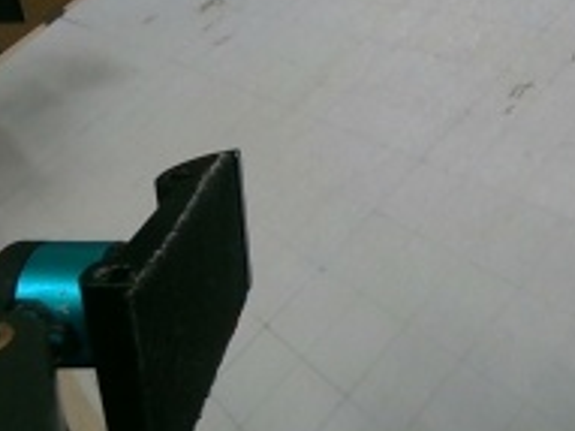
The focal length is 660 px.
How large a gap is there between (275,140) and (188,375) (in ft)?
0.601

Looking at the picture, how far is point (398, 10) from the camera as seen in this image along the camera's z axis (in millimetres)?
282

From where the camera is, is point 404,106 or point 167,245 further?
point 404,106

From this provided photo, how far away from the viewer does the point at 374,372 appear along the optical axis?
0.169 metres

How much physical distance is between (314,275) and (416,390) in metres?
0.054

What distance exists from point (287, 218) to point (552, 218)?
0.091m

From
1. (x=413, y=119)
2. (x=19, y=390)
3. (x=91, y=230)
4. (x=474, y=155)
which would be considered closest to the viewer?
(x=19, y=390)

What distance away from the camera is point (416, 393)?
15.8 centimetres

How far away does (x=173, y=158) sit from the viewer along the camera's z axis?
0.292 meters

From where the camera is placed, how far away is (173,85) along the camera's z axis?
1.123 feet

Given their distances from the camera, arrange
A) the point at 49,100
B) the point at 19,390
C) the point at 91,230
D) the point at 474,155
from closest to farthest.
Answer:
the point at 19,390, the point at 474,155, the point at 91,230, the point at 49,100

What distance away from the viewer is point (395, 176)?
212 millimetres

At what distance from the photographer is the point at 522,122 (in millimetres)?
198

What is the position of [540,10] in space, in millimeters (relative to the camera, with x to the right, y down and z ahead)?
(95, -77, 231)

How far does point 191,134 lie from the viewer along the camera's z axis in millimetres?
299

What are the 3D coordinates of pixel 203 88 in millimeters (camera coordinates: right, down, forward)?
(-40, -62, 323)

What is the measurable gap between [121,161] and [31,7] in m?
1.714

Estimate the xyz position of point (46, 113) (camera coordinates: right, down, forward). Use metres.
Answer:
(-0.137, -0.060, 0.399)

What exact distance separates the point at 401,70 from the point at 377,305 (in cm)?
10.9

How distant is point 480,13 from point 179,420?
0.711 feet

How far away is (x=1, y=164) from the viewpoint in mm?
380

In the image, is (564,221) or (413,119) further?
(413,119)
